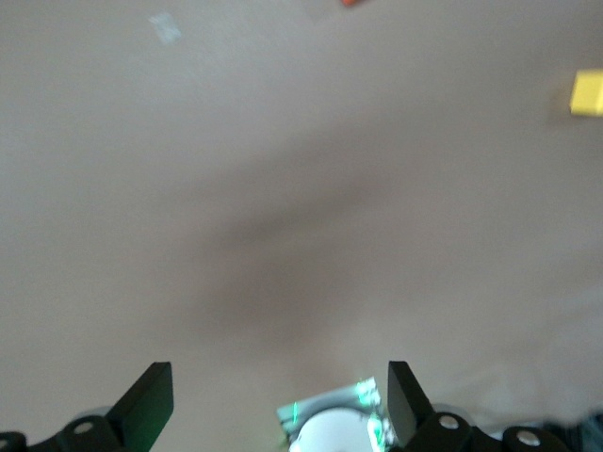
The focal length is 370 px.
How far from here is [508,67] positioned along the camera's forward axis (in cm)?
49.7

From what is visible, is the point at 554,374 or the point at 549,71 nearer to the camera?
the point at 549,71

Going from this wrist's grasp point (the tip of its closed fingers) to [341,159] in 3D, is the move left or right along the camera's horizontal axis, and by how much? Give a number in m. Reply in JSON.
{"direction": "right", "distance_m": 0.063}

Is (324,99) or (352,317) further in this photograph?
(352,317)

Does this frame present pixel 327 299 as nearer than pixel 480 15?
No

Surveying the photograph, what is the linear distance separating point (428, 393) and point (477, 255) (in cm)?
29.7

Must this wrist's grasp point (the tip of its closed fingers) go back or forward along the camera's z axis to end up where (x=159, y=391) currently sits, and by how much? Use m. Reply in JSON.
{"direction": "back", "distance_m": 0.028}

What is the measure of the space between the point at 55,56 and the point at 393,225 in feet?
1.657

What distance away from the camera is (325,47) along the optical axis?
468 millimetres

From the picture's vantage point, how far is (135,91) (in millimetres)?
467

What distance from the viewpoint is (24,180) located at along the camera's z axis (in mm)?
494

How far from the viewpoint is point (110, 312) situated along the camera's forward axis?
0.579 m

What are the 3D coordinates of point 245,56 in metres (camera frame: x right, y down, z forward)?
(-0.075, -0.221, 0.464)

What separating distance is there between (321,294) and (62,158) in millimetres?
424

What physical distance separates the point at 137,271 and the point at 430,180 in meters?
0.467

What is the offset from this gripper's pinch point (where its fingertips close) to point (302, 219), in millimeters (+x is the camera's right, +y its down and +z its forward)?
(8, -78, 388)

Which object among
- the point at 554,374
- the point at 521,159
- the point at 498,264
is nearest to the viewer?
the point at 521,159

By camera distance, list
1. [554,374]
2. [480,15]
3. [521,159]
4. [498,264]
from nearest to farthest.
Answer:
[480,15], [521,159], [498,264], [554,374]

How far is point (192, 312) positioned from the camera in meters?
0.593

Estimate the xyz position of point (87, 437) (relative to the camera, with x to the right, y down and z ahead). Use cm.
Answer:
(-5.9, 5.6, 9.8)

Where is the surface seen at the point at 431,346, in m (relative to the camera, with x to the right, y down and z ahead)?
(0.231, 0.212, 0.664)

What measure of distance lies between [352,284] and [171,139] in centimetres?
35.2

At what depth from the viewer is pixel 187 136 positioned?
49.3 centimetres

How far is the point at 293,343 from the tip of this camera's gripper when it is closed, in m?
0.488

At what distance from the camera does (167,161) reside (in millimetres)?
503

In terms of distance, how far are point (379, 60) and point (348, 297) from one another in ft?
1.183

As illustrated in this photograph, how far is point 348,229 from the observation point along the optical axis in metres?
0.564
